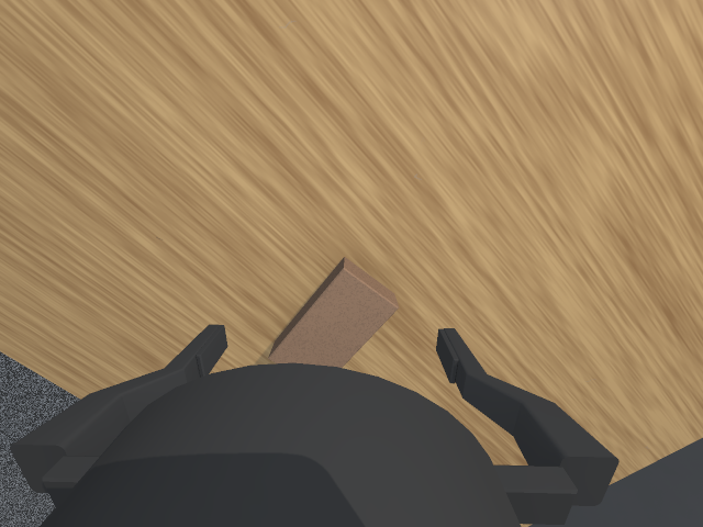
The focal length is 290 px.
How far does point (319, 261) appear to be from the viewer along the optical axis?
0.197 metres

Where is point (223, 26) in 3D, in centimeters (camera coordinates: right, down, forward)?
(-6.7, -12.4, 15.1)

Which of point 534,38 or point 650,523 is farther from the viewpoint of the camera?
point 650,523

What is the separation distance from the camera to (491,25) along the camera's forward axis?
152 millimetres

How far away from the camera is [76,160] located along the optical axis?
0.173m

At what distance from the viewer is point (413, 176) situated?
0.178 metres

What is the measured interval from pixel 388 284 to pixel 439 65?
0.133m

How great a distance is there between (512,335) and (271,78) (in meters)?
0.235

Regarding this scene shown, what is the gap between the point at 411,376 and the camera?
0.758 ft

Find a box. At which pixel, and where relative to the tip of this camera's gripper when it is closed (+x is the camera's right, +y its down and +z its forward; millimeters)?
[336, 320], offset (-1, 4, 61)

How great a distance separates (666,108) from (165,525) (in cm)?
26.7

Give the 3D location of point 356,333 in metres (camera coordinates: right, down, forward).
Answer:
(0.003, 0.046, 0.191)

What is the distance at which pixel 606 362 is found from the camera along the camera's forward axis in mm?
228

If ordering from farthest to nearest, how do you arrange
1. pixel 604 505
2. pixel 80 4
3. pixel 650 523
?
pixel 604 505, pixel 650 523, pixel 80 4

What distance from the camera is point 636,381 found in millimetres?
235

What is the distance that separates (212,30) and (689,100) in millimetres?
267

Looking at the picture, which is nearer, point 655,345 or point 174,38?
point 174,38

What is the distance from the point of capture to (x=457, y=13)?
0.493 ft
